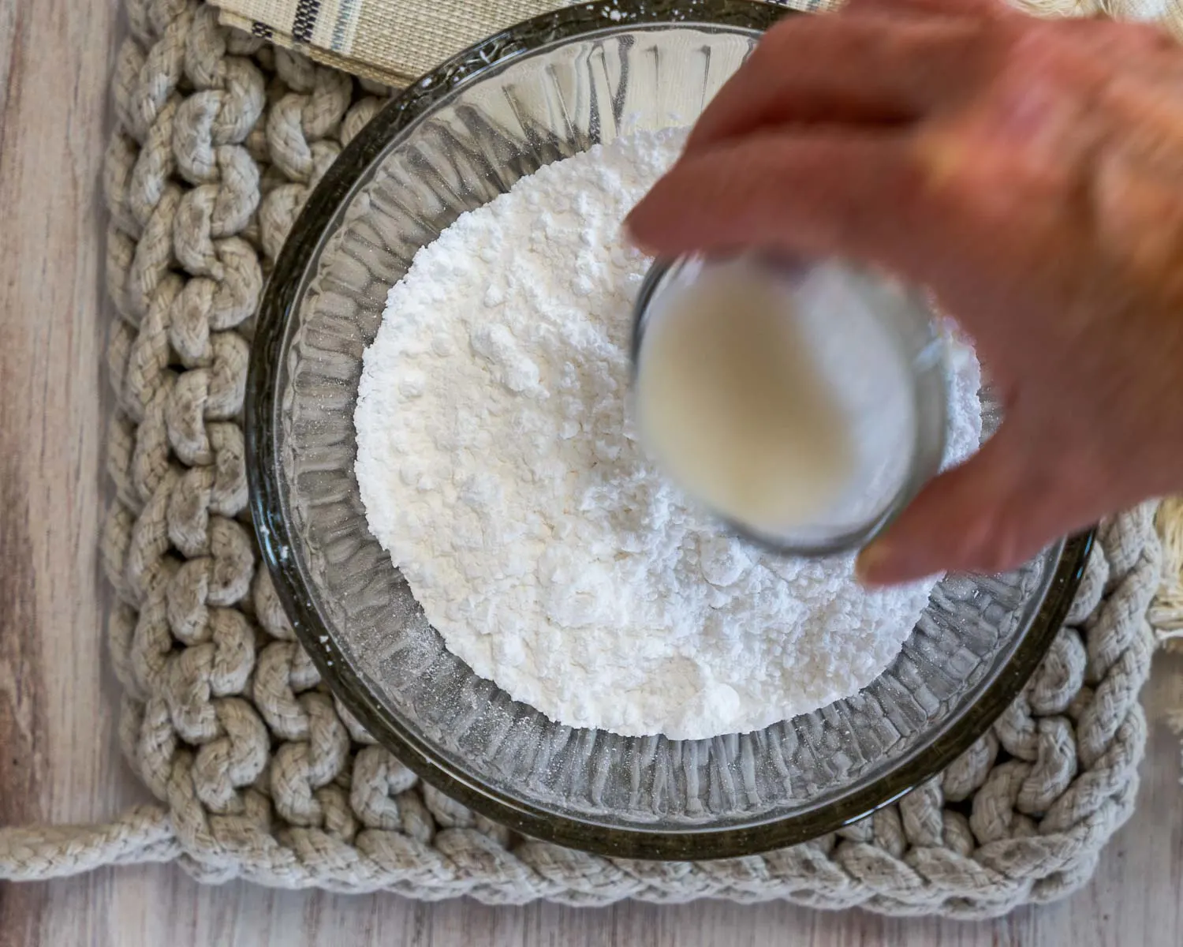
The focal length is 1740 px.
- I'm wondering how far the white powder mound located at (582,483) is from the glass measuring cup located at (856,373). Measure in mm. A rough figure will do. Just the number.
= 61
- depth from camera for the glass measuring cup located at (856,373)
Measure in mm. A rough figure will do. Just the number.
= 323
- Looking at this photo, what's the depth of the white powder mound located at (582,483)? Measure in mm. A rough figure will do. Just the number.
= 350
- From where this photo was taken, how far away is the spot at (668,44)? Measure in mm. A rough figure will do. Just the number.
= 364
- Give me the depth of the spot at (1121,634). Measure in mm. A rough figure will do. Just the number.
= 387
- please estimate depth for the spot at (343,801)
Measure in mm. A rough figure will do. Just the number.
= 391
